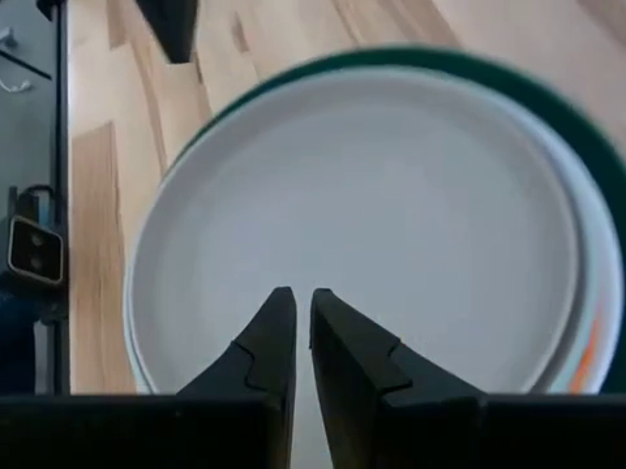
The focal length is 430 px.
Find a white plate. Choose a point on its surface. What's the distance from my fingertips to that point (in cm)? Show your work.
Where the fingertips would meet: pixel (306, 309), depth: about 10.9 cm
White plate: pixel (368, 188), depth: about 23.2 cm
Forward = object depth - fingertip depth = 23.2 - 10.9 = 12.3 cm
Right of the fingertips: about 4.5 cm
Down from the fingertips: about -4.5 cm
Straight-line distance = sqrt(forward^2 + right^2 + down^2) = sqrt(12.3^2 + 4.5^2 + (-4.5)^2) = 13.8 cm
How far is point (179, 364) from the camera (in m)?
0.20
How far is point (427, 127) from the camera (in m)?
0.21
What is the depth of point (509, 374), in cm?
16.4
